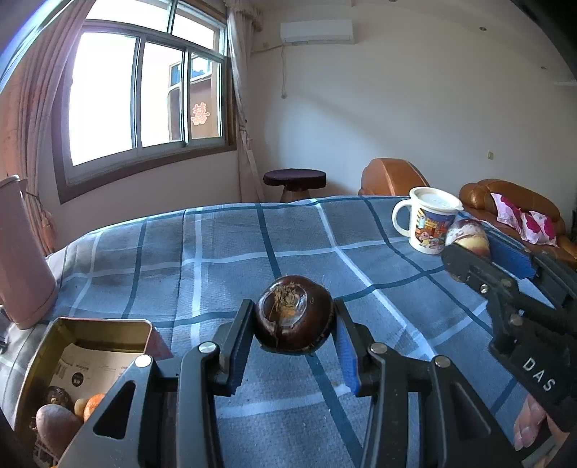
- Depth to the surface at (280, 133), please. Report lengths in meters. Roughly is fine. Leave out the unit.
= 2.30
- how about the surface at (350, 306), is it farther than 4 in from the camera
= yes
